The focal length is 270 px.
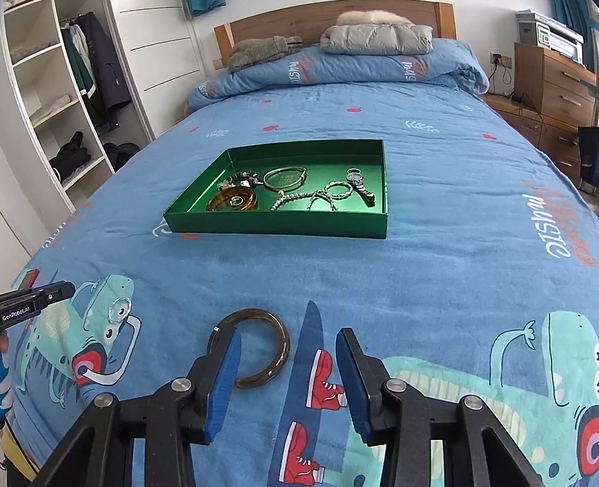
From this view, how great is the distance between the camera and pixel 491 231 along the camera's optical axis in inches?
10.68

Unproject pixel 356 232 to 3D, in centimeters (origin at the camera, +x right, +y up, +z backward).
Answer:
(6.3, 1.2, -29.2)

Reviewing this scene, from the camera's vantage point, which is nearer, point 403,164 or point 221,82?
point 403,164

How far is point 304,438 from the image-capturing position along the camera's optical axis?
0.516ft

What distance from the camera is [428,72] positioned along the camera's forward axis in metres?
0.960

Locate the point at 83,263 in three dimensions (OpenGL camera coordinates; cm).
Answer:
(-40.7, -2.9, -38.6)

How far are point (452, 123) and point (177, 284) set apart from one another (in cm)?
73.7

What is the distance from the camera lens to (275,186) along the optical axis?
1.318 ft

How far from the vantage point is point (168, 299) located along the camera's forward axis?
0.281m

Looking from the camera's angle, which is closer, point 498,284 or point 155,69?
point 498,284

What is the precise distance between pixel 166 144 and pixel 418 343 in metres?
0.967

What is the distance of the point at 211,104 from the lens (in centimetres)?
129.4

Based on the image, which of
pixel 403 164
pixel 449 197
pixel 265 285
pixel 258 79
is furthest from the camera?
pixel 258 79

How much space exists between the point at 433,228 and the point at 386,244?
69 mm

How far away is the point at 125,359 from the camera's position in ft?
0.757

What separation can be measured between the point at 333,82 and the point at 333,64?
0.098 metres

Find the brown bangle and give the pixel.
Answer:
[248,346]

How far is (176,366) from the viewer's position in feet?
0.715
